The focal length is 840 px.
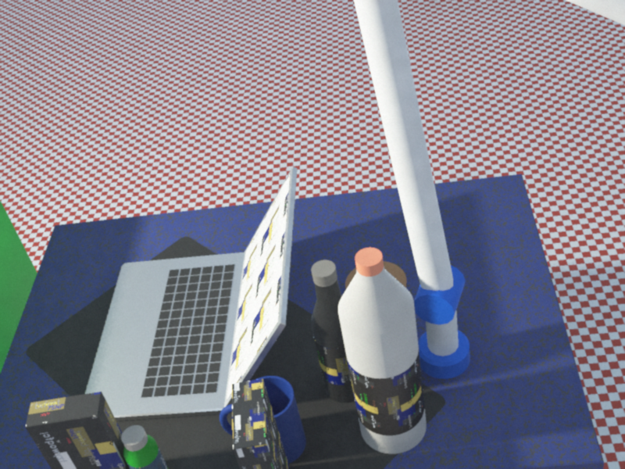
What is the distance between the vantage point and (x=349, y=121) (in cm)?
295.9

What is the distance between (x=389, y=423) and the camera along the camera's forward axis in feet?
3.454

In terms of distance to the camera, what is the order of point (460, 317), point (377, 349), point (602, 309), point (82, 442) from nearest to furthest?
point (377, 349), point (82, 442), point (460, 317), point (602, 309)

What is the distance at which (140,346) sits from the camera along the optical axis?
129.1cm

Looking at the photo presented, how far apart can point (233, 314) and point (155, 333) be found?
0.124 m

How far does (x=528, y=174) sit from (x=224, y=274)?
1.480 m

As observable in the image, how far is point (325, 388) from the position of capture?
1.187 metres

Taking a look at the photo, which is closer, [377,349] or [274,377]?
[377,349]

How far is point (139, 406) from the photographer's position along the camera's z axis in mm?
1204

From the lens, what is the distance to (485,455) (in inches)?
42.31

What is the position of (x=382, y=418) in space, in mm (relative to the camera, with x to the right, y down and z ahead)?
(87, 228, 1048)

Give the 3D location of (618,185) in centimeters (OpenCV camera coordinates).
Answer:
(90.4, -14.4, 249.7)

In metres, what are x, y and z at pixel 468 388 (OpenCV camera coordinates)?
(0.213, 0.210, 1.157)

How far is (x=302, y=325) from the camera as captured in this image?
1.289 metres

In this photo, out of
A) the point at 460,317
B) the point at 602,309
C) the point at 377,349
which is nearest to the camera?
the point at 377,349

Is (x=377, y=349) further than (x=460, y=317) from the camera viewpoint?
No

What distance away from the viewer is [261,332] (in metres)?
1.125

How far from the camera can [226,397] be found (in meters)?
1.183

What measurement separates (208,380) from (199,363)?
0.039 m

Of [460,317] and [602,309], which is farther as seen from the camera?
[602,309]

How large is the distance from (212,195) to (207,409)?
5.343 ft

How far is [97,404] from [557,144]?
2.019 m

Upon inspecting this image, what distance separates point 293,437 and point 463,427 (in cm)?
22.5
